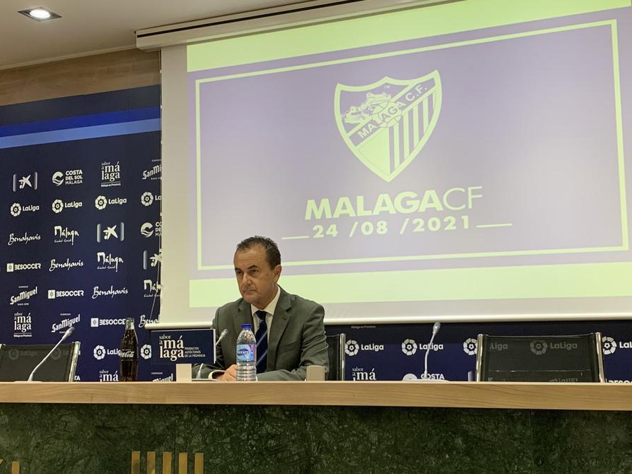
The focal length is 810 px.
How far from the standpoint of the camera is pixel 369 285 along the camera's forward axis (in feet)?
15.3

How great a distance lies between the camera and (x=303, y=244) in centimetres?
485

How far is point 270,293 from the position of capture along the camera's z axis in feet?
11.9

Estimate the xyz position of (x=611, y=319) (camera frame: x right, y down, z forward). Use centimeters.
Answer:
(152, 43, 417)

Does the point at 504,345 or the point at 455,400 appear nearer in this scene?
the point at 455,400

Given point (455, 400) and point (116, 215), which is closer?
point (455, 400)

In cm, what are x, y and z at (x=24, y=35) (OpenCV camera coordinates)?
(-196, -135, 540)

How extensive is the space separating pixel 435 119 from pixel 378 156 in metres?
0.39

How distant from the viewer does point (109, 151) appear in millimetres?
5573

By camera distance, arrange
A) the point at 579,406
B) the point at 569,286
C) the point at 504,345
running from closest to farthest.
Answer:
1. the point at 579,406
2. the point at 504,345
3. the point at 569,286

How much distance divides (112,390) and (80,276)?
11.0 feet

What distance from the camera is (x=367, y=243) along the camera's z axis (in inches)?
185

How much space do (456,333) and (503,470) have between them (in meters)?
2.56

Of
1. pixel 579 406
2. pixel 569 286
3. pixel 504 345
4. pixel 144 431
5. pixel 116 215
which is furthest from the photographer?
pixel 116 215

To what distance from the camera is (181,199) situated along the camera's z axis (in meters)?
5.17

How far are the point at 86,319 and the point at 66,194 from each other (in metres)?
0.90

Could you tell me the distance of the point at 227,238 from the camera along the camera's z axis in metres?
5.02

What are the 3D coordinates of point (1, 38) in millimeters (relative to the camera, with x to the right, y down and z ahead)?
(-2128, -1346, 5444)

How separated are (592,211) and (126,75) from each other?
325cm

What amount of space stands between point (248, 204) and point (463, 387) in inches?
124

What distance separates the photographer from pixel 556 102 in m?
4.36

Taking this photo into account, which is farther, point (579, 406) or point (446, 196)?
point (446, 196)

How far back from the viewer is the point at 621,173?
4.17 metres
